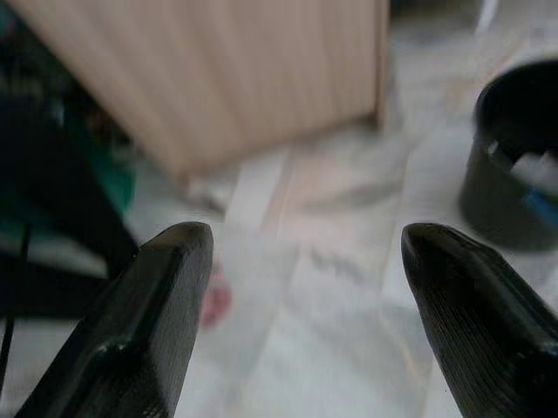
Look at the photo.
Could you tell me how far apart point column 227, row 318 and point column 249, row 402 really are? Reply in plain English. Estimated: 18.1 centimeters.
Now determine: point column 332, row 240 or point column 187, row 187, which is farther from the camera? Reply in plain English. point column 187, row 187
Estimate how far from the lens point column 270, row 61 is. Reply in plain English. Close to 67.8 centimeters.
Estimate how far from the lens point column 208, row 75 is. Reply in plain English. It's roughly 67.8 centimeters from the lens.
